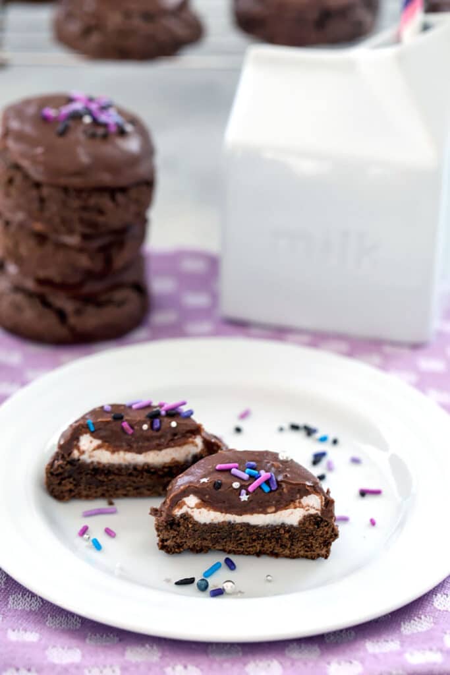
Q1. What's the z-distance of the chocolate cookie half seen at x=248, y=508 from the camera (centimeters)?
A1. 53.5 centimeters.

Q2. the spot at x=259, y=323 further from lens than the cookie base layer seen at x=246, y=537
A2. Yes.

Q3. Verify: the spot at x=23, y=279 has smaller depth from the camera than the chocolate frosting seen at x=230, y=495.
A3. No.

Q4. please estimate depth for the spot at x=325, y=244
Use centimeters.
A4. 68.2 centimeters.

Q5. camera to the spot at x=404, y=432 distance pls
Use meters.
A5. 0.606 meters.

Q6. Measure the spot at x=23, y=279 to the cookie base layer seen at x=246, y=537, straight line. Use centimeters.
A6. 18.7 centimeters.

